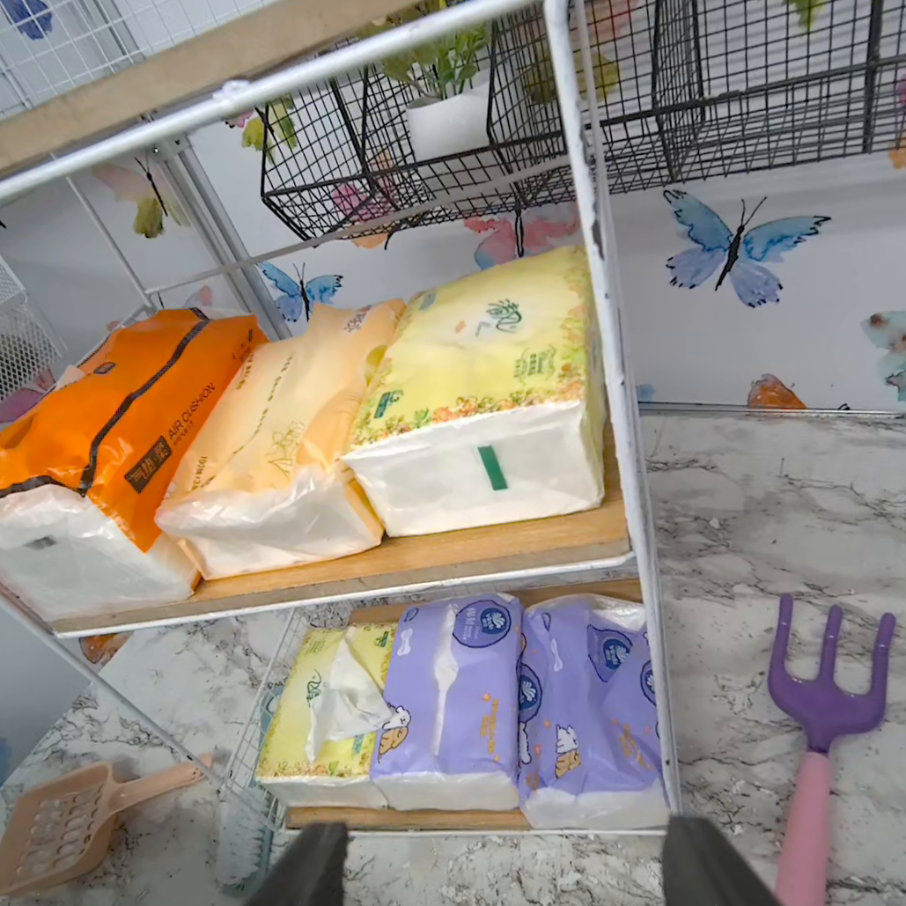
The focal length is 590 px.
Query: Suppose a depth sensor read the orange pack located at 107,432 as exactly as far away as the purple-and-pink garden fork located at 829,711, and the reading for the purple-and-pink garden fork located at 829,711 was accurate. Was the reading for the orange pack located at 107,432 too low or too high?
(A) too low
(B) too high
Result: (B)
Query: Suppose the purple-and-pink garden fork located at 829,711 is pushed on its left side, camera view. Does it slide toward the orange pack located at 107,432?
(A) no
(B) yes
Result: (A)
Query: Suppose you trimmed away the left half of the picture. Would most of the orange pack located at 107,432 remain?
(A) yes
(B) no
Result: (B)
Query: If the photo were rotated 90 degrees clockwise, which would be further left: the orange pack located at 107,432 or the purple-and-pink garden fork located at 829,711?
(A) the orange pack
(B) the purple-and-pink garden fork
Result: (B)
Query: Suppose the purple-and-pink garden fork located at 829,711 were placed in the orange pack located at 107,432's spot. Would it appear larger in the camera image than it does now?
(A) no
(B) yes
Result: (B)
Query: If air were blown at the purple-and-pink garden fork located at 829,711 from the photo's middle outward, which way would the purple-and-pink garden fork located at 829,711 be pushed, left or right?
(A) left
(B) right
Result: (B)
